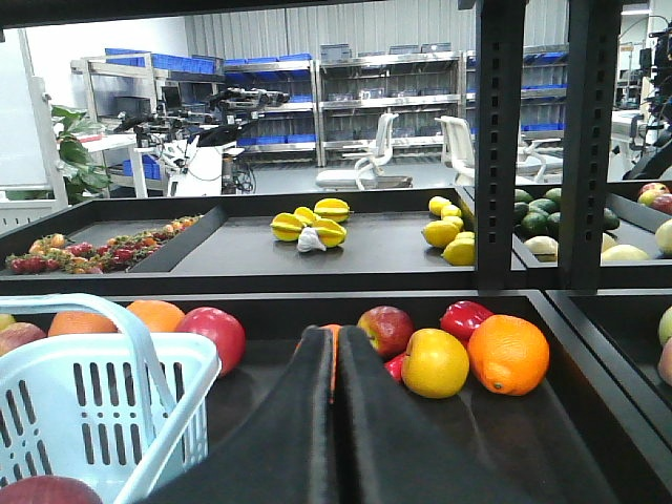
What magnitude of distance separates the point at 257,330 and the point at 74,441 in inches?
13.05

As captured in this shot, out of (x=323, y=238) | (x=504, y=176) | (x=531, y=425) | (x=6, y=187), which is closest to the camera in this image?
(x=531, y=425)

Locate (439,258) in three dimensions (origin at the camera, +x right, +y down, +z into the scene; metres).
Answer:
(0.211, 0.055, 1.119)

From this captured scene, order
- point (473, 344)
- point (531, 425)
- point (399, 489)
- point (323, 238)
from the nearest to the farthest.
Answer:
point (399, 489) < point (531, 425) < point (473, 344) < point (323, 238)

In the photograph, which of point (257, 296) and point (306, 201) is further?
point (306, 201)

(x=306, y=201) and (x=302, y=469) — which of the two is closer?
(x=302, y=469)

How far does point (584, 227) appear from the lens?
0.74 meters

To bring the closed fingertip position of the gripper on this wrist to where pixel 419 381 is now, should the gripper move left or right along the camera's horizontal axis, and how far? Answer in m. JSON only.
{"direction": "right", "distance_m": 0.091}

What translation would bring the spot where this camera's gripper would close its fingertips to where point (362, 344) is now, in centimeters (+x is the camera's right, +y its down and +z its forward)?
(0.4, -0.7, -1.5)

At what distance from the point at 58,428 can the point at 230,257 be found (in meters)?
0.73

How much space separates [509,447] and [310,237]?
0.73 meters

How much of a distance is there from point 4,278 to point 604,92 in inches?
39.45

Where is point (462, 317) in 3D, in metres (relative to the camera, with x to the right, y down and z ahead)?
(0.164, 0.114, 0.706)

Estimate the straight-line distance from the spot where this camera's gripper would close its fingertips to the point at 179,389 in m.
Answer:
0.42

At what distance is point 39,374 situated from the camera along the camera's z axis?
47.4 cm

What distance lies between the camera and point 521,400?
0.61 metres

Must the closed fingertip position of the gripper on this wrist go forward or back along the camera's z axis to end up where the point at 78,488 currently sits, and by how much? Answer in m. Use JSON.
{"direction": "forward", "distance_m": 0.190}

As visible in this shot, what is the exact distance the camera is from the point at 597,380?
53.6 centimetres

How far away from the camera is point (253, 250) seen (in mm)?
1254

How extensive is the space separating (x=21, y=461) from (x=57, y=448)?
3.8 centimetres

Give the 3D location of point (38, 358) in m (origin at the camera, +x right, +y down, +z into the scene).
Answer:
(-0.274, 0.114, 0.477)

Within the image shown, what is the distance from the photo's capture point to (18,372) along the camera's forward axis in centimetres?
45.8

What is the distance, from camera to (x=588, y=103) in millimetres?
694

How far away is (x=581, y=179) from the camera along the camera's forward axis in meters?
0.73

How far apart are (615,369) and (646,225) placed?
858 millimetres

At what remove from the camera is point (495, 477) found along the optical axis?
65 mm

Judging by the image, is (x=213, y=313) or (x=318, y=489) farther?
(x=213, y=313)
